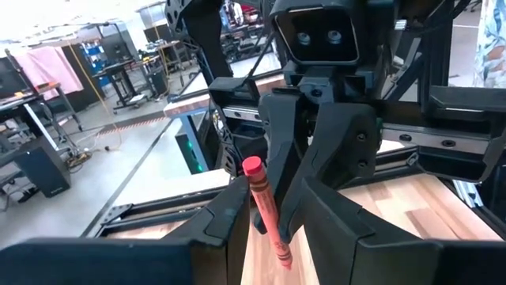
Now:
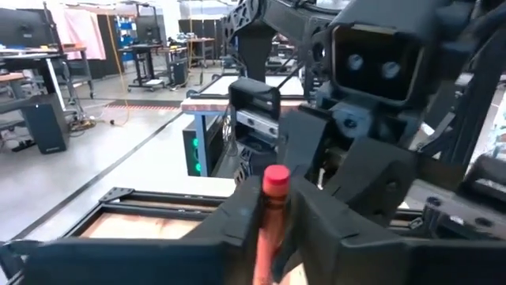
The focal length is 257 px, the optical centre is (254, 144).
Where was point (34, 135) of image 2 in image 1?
[35, 182]
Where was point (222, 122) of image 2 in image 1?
[211, 117]
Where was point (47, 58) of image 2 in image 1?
[24, 103]
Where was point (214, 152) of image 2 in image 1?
[211, 148]
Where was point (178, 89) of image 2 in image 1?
[162, 99]
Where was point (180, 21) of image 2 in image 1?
[146, 31]
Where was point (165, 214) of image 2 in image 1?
[166, 219]
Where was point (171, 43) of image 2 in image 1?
[142, 55]
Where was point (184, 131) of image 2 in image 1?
[177, 137]
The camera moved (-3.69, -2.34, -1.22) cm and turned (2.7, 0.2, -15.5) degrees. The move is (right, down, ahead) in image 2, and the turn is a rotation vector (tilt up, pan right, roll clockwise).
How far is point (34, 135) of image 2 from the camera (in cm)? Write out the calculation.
In image 1: (35, 182)
Lens distortion: small
Without the rotation = (35, 182) rotated by (-2.7, -0.2, 15.5) degrees = (29, 134)
Disparity in x = 29 - 34 = -5 px, too small to triangulate
Depth by eye ≈ 285.9 cm
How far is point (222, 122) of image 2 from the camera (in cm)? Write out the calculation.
In image 1: (211, 117)
Lens distortion: small
Without the rotation = (211, 117) rotated by (-2.7, -0.2, 15.5) degrees = (217, 118)
Disparity in x = 217 - 222 = -5 px, too small to triangulate
Depth by eye ≈ 246.7 cm
